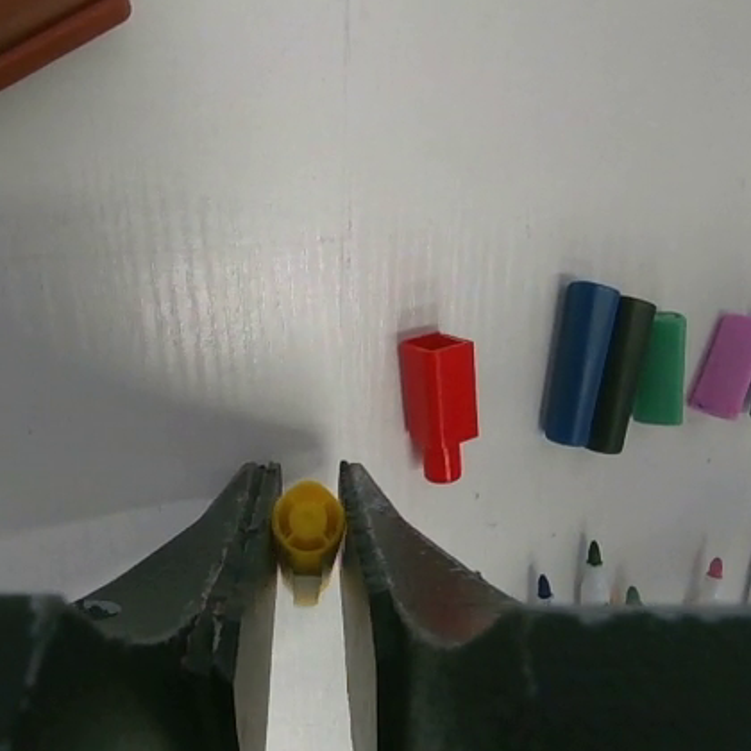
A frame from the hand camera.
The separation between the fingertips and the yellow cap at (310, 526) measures 34 millimeters.
